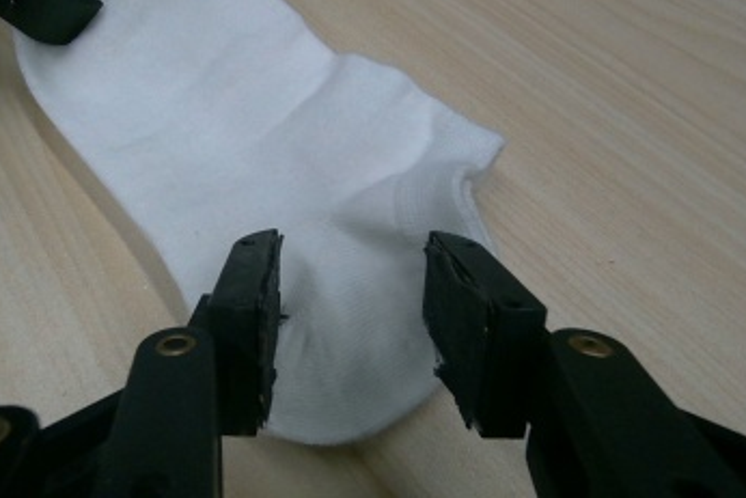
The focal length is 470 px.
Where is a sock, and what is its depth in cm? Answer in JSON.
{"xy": [287, 119], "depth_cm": 13.1}
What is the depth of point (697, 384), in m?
0.11
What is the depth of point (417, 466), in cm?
10.5
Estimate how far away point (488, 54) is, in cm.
15.9
